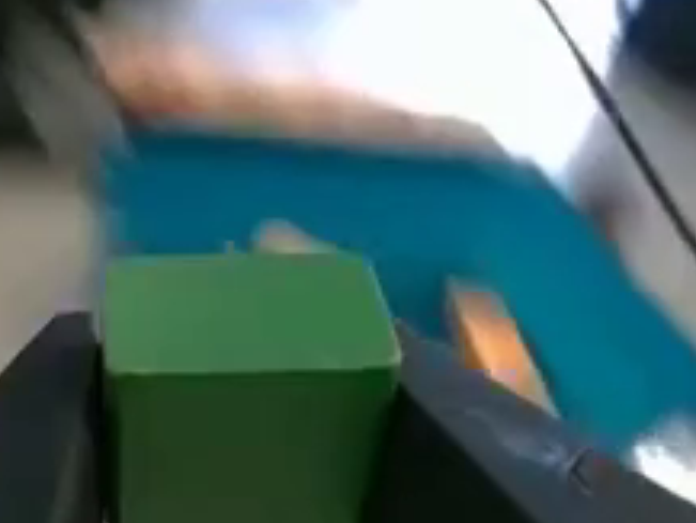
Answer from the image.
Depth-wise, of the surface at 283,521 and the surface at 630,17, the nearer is the surface at 283,521.
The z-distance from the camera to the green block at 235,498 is 3.9 in.
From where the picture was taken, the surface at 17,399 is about 3.2 in away.
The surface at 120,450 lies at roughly 3.6 in from the camera.
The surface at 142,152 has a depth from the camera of 19.9 in.
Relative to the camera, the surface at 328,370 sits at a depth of 3.6 in.
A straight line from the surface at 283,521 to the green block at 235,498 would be 0.2 in long.
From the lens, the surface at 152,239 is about 20.3 in away.
